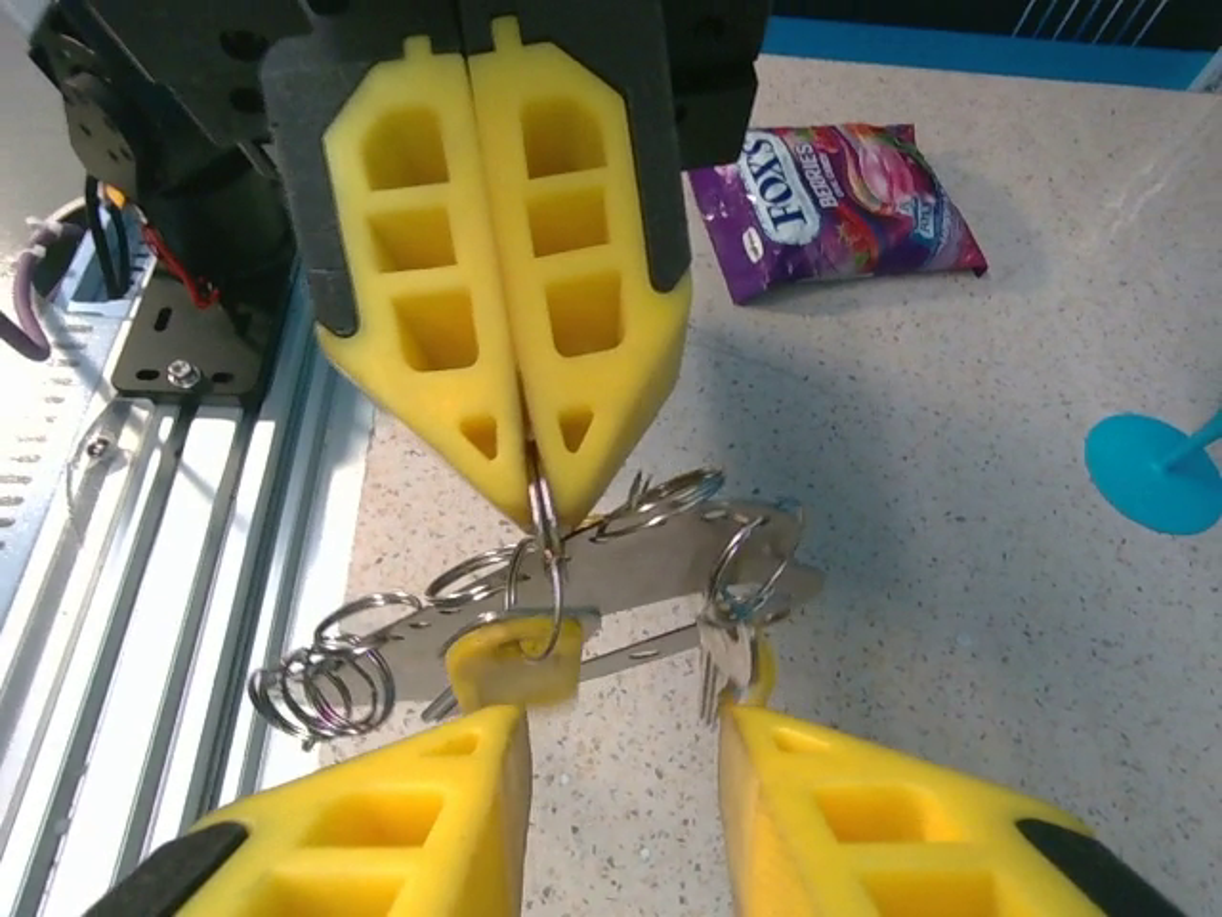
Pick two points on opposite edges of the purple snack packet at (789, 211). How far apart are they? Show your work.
Physical size ~ 14.9 cm
Endpoints: (704, 222), (943, 192)
Size in the image = sqrt((943 - 704)**2 + (222 - 192)**2) = 241 px
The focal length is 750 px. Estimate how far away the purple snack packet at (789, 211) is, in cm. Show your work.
Distance from the camera = focal length * physical size / size in the image = 750 * 14.9 / 241 = 46.4 cm
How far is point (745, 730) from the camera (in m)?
0.081
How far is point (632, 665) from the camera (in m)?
0.315
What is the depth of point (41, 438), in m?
0.347
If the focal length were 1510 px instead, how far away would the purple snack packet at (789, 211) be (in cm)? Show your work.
Distance from the camera = focal length * physical size / size in the image = 1510 * 14.9 / 241 = 93.4 cm
